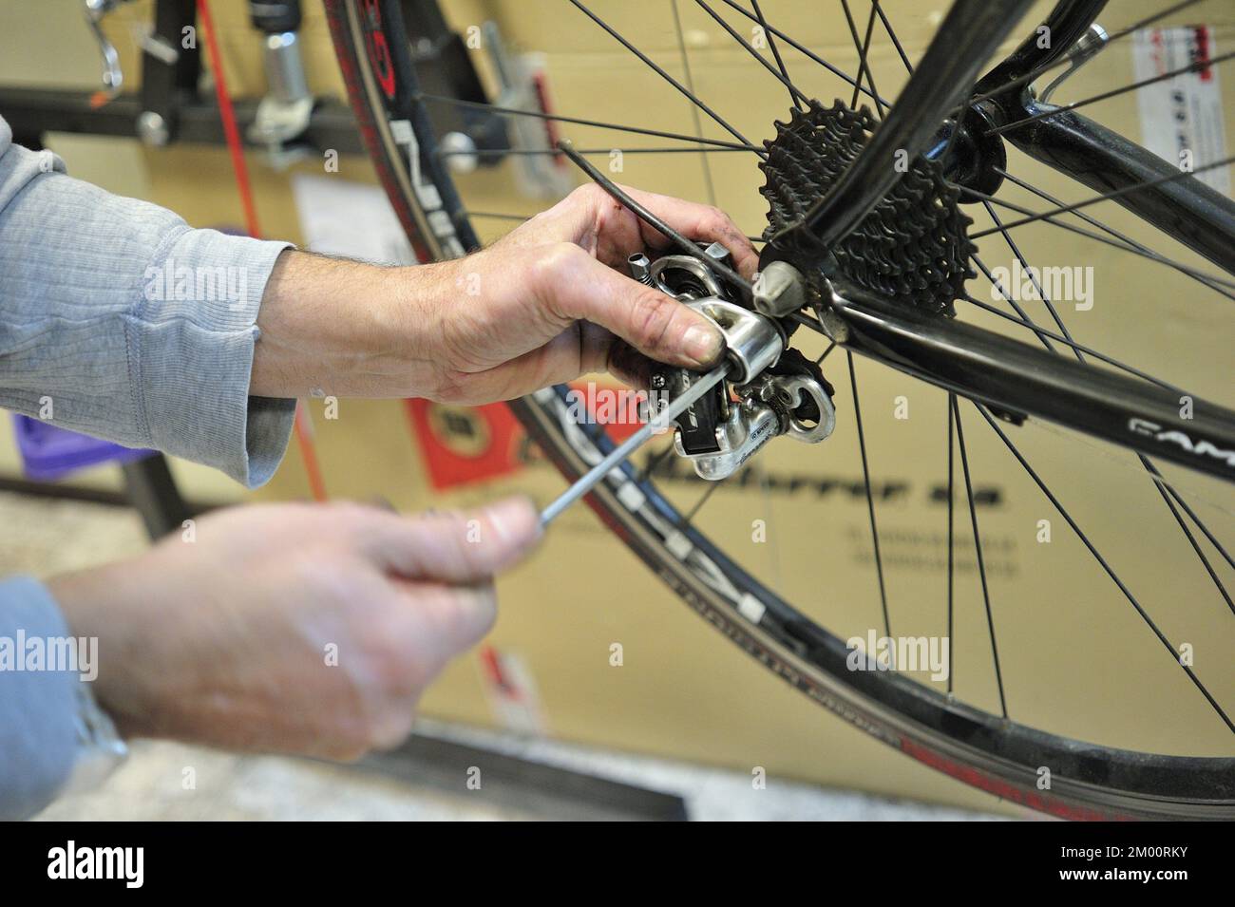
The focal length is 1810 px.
1. I'm about to grab the rear derailleur near (749, 382). How wide is it? (in centimeters) Tell me briefly.
Best guess: 8.8 centimetres.
2. Report the longest visible dimension of the rear cassette near (890, 231). (in centimeters) Tell me briefly.
Maybe 10.2 centimetres.
3. How far does the camera sit from the rear derailleur near (749, 382)? (in centimeters) Tell me briefly.
76.3 centimetres from the camera.
4. I'm wondering how far the rear derailleur near (749, 382) is from the rear cassette near (890, 231). (in centimeters) Tell me briefly.
Approximately 8.6 centimetres.
